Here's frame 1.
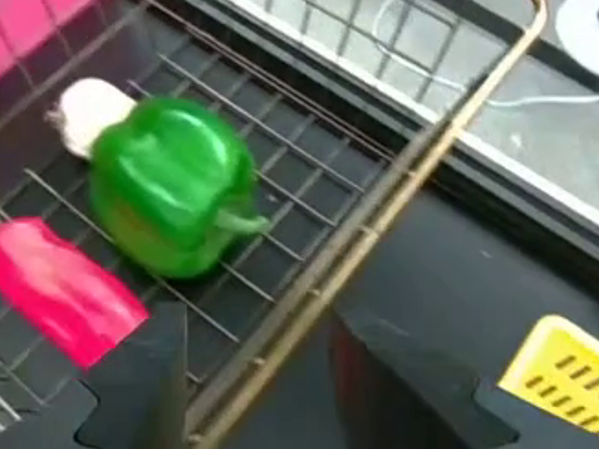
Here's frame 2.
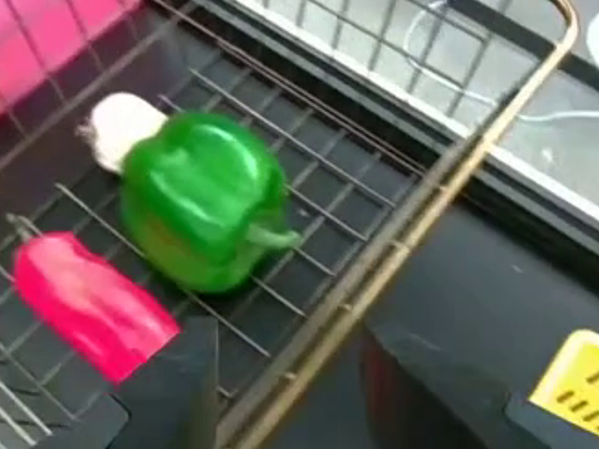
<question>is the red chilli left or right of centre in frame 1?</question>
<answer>Left.</answer>
